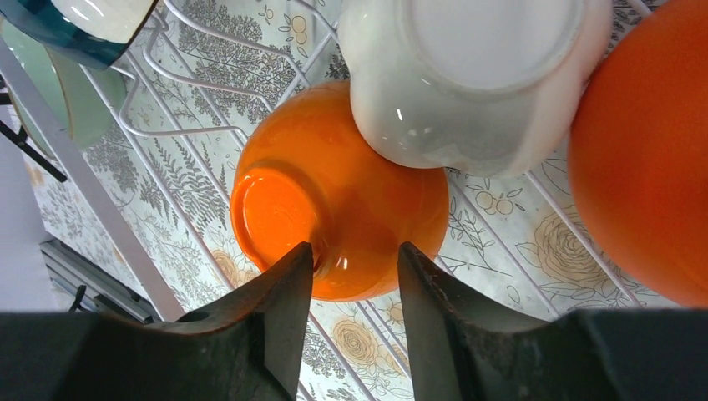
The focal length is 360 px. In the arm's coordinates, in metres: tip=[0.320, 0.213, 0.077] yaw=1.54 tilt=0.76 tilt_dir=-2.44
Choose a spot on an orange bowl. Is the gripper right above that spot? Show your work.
Orange bowl: pixel (638, 156)
Going straight down, the gripper lands at: (355, 248)
Offset right in the picture ~ 0.087 m
Offset up in the picture ~ 0.046 m
Picture right, in the arm's axes = (cos(yaw), sin(yaw)) = (cos(1.54), sin(1.54)) = (0.031, 1.000)
Picture up, in the arm's axes = (-sin(yaw), cos(yaw)) = (-1.000, 0.031)
Move = offset right * picture right + offset up * picture up = 0.087 * (0.031, 1.000) + 0.046 * (-1.000, 0.031) = (-0.043, 0.088) m
New position = tip + move = (0.320, 0.213) + (-0.043, 0.088) = (0.277, 0.301) m
Length of the move = sqrt((-0.043)**2 + 0.088**2) = 0.098 m
Lined up (within 0.02 m)? 0.098 >= 0.02, so no
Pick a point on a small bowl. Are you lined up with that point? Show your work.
Small bowl: pixel (89, 29)
Going straight down, the gripper lands at: (355, 248)
Offset right in the picture ~ -0.118 m
Offset up in the picture ~ 0.088 m
Picture right, in the arm's axes = (cos(yaw), sin(yaw)) = (cos(1.54), sin(1.54)) = (0.031, 1.000)
Picture up, in the arm's axes = (-sin(yaw), cos(yaw)) = (-1.000, 0.031)
Move = offset right * picture right + offset up * picture up = -0.118 * (0.031, 1.000) + 0.088 * (-1.000, 0.031) = (-0.092, -0.115) m
New position = tip + move = (0.320, 0.213) + (-0.092, -0.115) = (0.228, 0.098) m
Length of the move = sqrt((-0.092)**2 + (-0.115)**2) = 0.147 m
Lined up (within 0.02 m)? 0.147 >= 0.02, so no
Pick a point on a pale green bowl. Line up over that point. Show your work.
Pale green bowl: pixel (67, 91)
Going straight down, the gripper lands at: (355, 248)
Offset right in the picture ~ -0.269 m
Offset up in the picture ~ 0.061 m
Picture right, in the arm's axes = (cos(yaw), sin(yaw)) = (cos(1.54), sin(1.54)) = (0.031, 1.000)
Picture up, in the arm's axes = (-sin(yaw), cos(yaw)) = (-1.000, 0.031)
Move = offset right * picture right + offset up * picture up = -0.269 * (0.031, 1.000) + 0.061 * (-1.000, 0.031) = (-0.069, -0.267) m
New position = tip + move = (0.320, 0.213) + (-0.069, -0.267) = (0.251, -0.054) m
Length of the move = sqrt((-0.069)**2 + (-0.267)**2) = 0.276 m
Lined up to begin with (within 0.02 m)? 0.276 >= 0.02, so no
